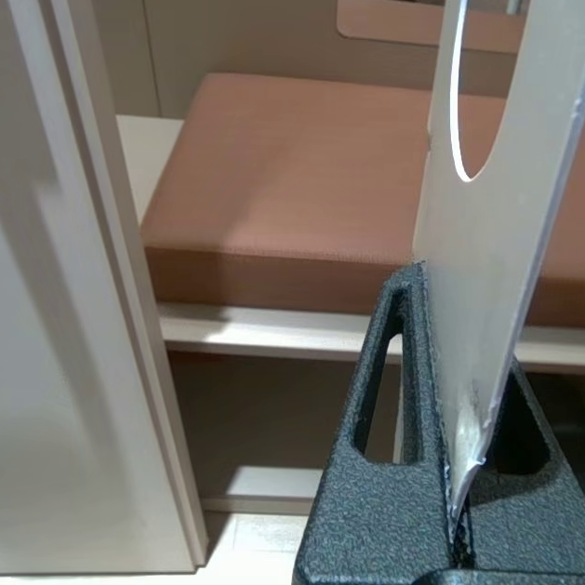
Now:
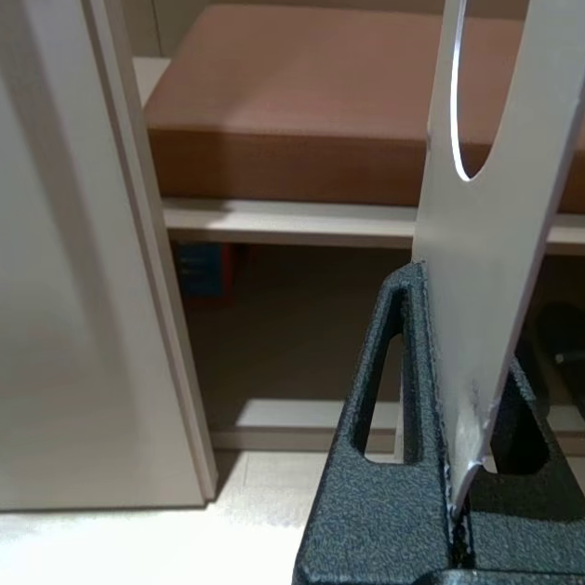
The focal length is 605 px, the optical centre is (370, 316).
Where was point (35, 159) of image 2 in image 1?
[41, 313]
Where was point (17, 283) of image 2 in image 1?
[20, 405]
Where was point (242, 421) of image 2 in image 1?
[232, 490]
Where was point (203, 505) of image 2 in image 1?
[193, 571]
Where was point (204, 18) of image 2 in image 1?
[204, 92]
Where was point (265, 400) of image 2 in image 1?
[256, 468]
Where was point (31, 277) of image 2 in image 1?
[33, 400]
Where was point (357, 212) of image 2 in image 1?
[350, 323]
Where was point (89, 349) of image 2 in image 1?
[88, 454]
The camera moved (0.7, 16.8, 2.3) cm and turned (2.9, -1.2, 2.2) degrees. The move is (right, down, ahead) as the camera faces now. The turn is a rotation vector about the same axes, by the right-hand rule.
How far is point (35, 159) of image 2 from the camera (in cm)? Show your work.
Match in image 1: (41, 313)
Lens distortion: small
With the camera's turn undone = (41, 313) rotated by (-2.9, 1.2, -2.2) degrees = (57, 356)
Disparity in y = 356 − 159 = 197 px
Pixels from centre = 356 − 316 = 40 px
Depth = (focal length × move down − pixels from centre × move ahead) ÷ disparity = (605 × 16.8 − 40 × 2.3) ÷ 197 = (10164 − 92) ÷ 197 = 10072 ÷ 197 = 51.1 cm
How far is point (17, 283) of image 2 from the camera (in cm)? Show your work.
Match in image 1: (20, 405)
Lens distortion: small
With the camera's turn undone = (20, 405) rotated by (-2.9, 1.2, -2.2) degrees = (38, 448)
Disparity in y = 448 − 283 = 165 px
Pixels from centre = 448 − 316 = 132 px
Depth = (focal length × move down − pixels from centre × move ahead) ÷ disparity = (605 × 16.8 − 132 × 2.3) ÷ 165 = (10164 − 303.6) ÷ 165 = 9860.4 ÷ 165 = 59.8 cm
